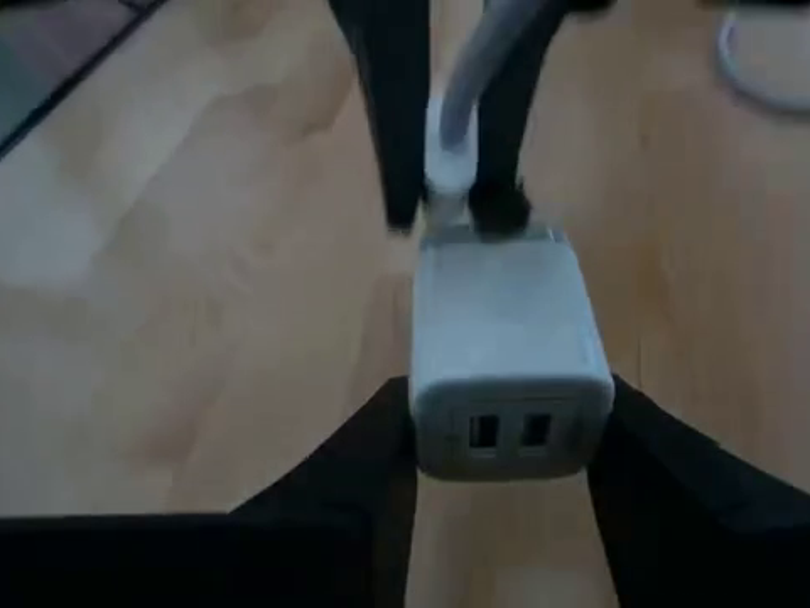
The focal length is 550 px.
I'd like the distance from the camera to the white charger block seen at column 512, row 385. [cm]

Depth: 7.5 cm.

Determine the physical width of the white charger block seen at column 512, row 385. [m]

Close to 0.028 m.

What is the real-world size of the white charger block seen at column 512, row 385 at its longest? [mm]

40 mm, roughly.

